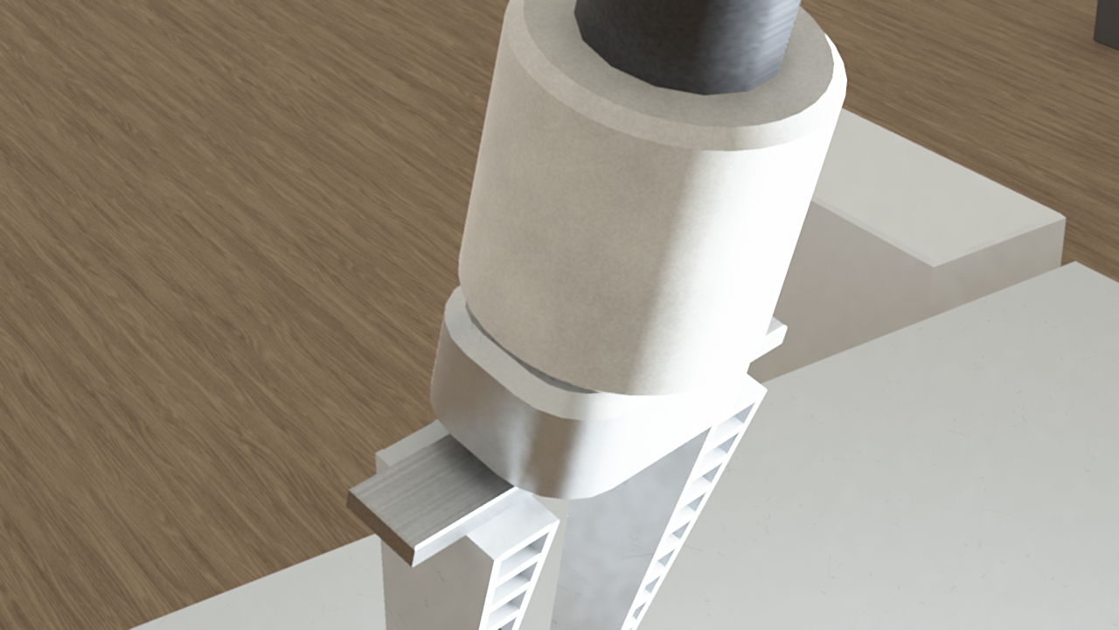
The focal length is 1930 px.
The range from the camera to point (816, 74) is 36 cm.
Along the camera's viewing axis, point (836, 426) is 125 cm out.
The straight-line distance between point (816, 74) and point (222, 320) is 249 cm.
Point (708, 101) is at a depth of 34 cm.
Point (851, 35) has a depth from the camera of 370 cm.
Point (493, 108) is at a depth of 36 cm.
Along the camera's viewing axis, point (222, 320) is 279 cm out.
